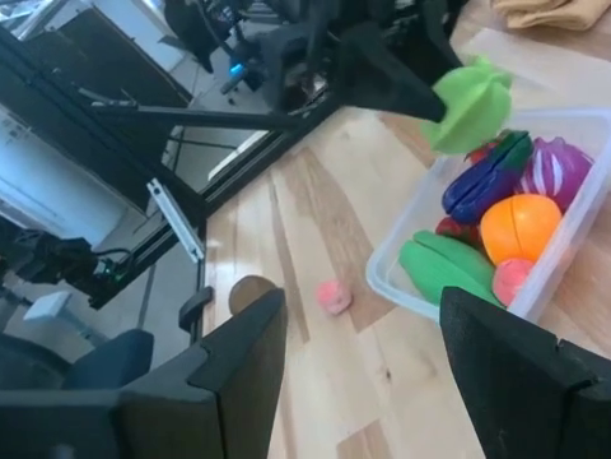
sideways move needed to align with the purple toy eggplant at (x=483, y=185)?
right by 3.8 inches
how much further forward from the fingertips to the purple toy eggplant at (x=483, y=185)
about 6.9 inches
